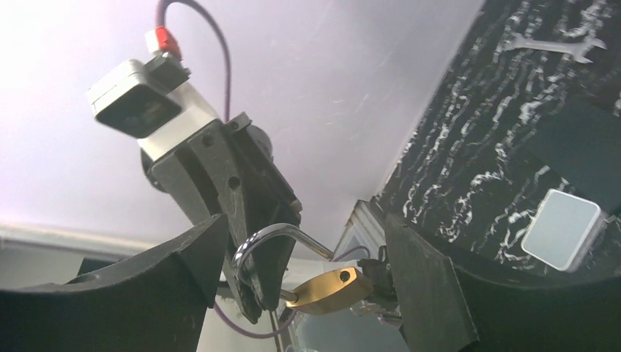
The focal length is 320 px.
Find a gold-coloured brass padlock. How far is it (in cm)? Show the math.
Position in the image: (329, 293)
Edge pixels: (286, 304), (370, 280)
Size in pixels = sqrt((370 - 286)**2 + (304 - 280)**2) = 87 px
Actual size ~ 6.2 cm
Distance from the camera = focal length * actual size / size in pixels = 320 * 6.2 / 87 = 22.8 cm
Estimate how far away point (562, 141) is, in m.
0.476
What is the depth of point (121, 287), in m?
0.067
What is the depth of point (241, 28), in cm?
67.6
